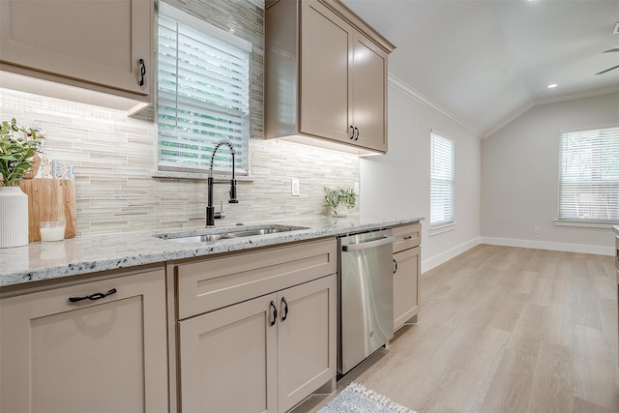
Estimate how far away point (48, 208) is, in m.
1.200
